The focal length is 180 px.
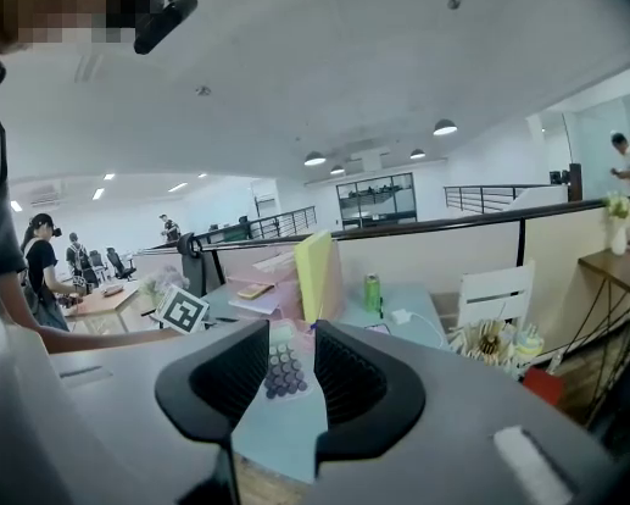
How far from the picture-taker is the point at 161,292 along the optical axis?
1.768 feet

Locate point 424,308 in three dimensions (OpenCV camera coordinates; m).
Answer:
(0.426, 0.219, 0.671)

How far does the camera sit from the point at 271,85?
2.30 metres

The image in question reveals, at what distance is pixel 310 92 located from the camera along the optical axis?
8.883 feet

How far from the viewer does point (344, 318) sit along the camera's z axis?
70.3 cm

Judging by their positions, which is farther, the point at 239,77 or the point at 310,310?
the point at 239,77

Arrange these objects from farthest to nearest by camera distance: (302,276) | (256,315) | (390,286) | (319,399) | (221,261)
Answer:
(221,261), (390,286), (256,315), (302,276), (319,399)

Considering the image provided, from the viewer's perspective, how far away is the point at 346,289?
91.6 centimetres

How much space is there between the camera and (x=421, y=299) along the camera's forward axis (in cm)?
72.8

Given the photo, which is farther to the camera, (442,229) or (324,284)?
(442,229)

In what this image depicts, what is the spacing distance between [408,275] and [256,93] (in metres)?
3.47

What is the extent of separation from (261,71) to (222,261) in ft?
9.49

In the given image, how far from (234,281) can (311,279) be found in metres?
0.28

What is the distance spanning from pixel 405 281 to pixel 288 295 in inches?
24.14

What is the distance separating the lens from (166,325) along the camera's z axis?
23.3 centimetres

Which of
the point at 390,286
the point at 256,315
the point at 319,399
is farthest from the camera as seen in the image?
the point at 390,286

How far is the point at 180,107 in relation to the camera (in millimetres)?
1864

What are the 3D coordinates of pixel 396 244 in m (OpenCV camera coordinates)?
(0.388, -0.032, 0.853)

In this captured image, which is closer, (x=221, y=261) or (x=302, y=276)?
(x=302, y=276)

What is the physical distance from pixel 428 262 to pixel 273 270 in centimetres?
71.0

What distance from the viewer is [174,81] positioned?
4.657 feet

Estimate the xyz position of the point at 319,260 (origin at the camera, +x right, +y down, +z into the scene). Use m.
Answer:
(0.016, 0.026, 0.596)

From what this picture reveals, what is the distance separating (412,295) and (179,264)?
1.71 meters
